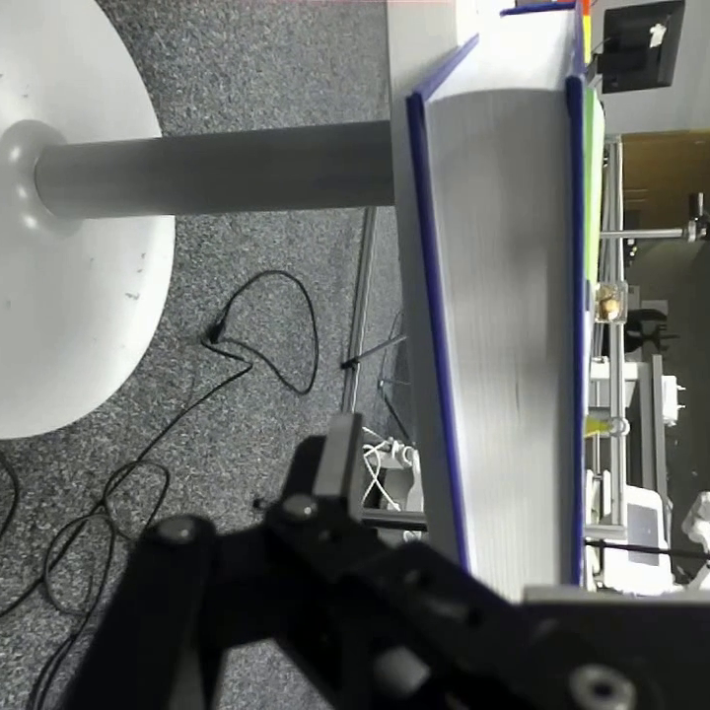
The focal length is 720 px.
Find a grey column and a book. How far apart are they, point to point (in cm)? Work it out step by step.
Grey column: at (314, 166), depth ≈ 75.0 cm
Book: at (506, 126), depth ≈ 14.3 cm
Gap in the image plane ≈ 20.1 cm
Depth gap = 75.0 - 14.3 = 60.7 cm
Total distance = √(gap in the image plane² + depth gap²) = √(20.1² + 60.7²) = 63.9 cm
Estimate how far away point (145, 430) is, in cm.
112.1
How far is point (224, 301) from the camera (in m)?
1.357
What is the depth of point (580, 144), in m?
0.140
